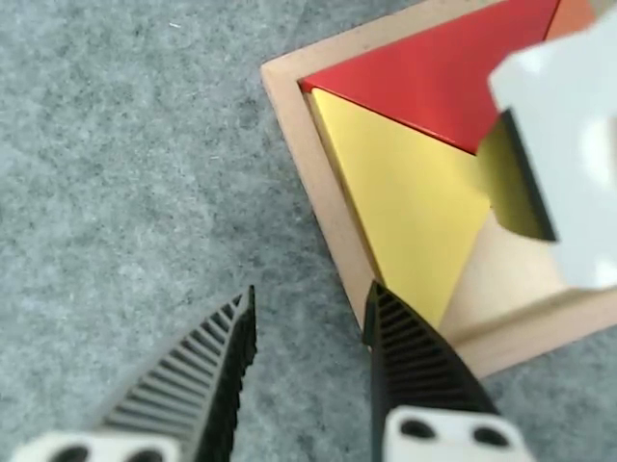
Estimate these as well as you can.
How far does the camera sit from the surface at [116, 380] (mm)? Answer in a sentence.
The surface at [116, 380] has a depth from the camera of 140 millimeters.
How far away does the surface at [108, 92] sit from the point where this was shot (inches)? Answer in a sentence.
Looking through the camera, the surface at [108, 92] is about 5.8 inches away.
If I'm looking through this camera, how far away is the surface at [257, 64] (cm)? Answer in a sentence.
In this image, the depth of the surface at [257, 64] is roughly 14.5 centimeters.
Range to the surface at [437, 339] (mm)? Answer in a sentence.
From the lens, the surface at [437, 339] is about 100 millimeters away.
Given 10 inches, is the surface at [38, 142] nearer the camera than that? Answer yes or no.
yes
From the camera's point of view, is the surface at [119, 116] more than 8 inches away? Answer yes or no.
no
